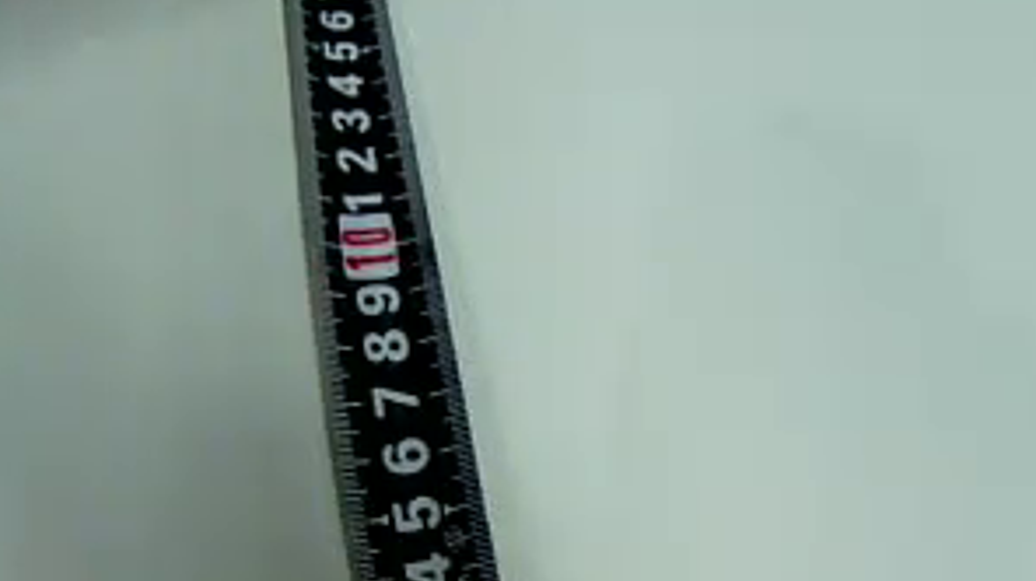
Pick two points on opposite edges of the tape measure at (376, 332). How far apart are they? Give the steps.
Actual span ≈ 2.3 cm
Edges: (318, 344), (445, 319)
Span in the image = √((445 - 318)² + (344 - 319)²) = 129 px
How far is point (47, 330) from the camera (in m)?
0.146
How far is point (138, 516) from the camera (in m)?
0.137
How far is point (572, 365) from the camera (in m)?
0.139
